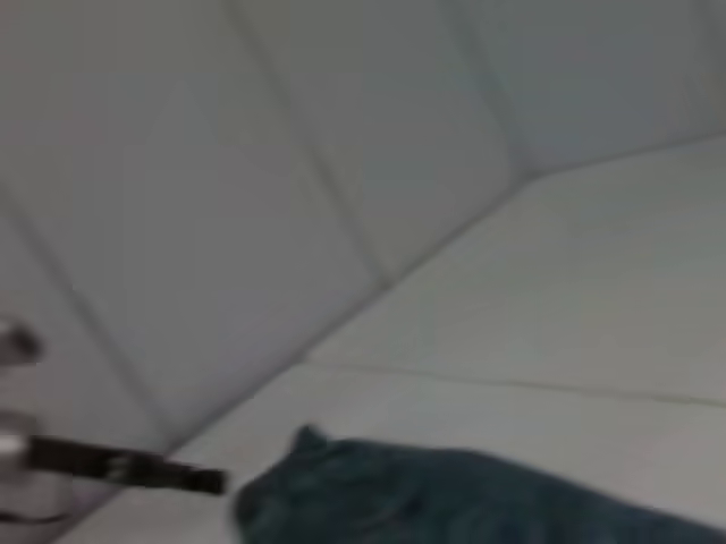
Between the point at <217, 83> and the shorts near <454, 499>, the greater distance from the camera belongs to the point at <217, 83>.
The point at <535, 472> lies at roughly 18.8 inches from the camera.
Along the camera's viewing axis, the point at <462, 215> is 46.2 inches out.
